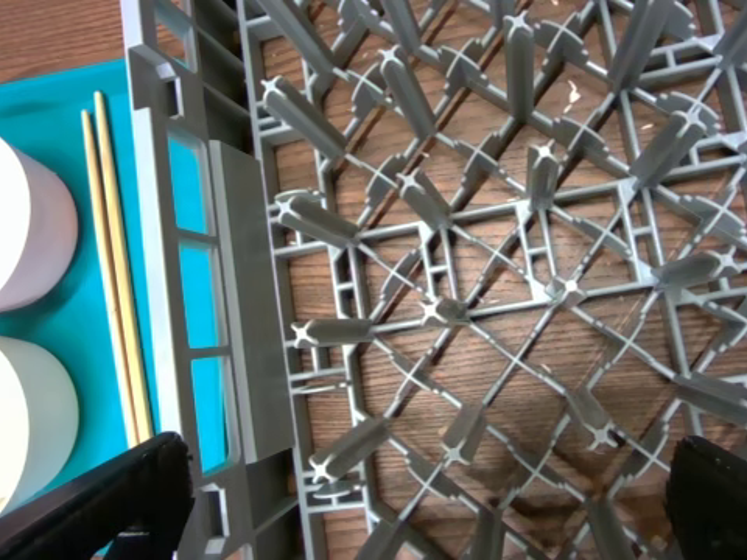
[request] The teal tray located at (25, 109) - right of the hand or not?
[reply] no
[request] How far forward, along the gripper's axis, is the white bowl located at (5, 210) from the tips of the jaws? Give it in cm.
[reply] 23.0 centimeters or so.
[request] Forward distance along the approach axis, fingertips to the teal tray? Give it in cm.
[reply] It's 29.2 centimeters.
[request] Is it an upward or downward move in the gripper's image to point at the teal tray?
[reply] It has to go up to point at the teal tray.
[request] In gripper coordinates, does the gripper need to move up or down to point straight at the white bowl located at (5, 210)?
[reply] In gripper coordinates, the vertical direction toward the white bowl located at (5, 210) is down.
